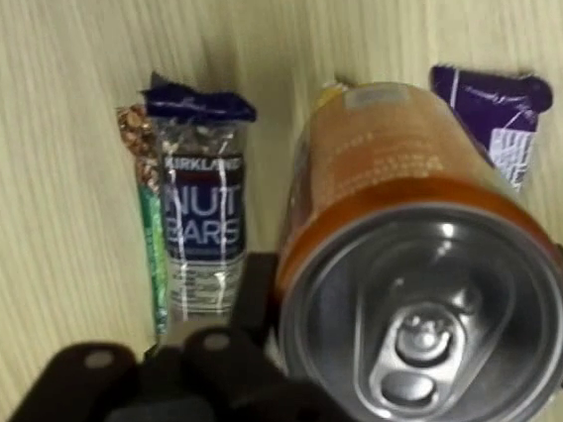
<question>I'd like to know how much farther the point at (191, 109) is than the point at (333, 281) from where the camera is. Measure in inches. Just the number.</question>
<answer>5.9</answer>
<question>Please estimate how far the point at (503, 125) lies from the point at (214, 257). Measure in inches. Just the number.</question>
<answer>5.1</answer>
<question>What's the camera's distance to the point at (214, 257)? Measure in inches. Just the number.</question>
<answer>12.0</answer>
